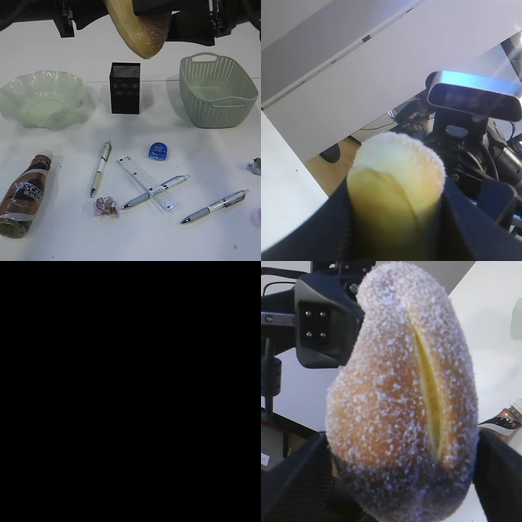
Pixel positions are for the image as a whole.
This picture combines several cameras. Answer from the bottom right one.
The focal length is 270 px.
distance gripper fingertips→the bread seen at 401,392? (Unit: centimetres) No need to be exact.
around 5 centimetres

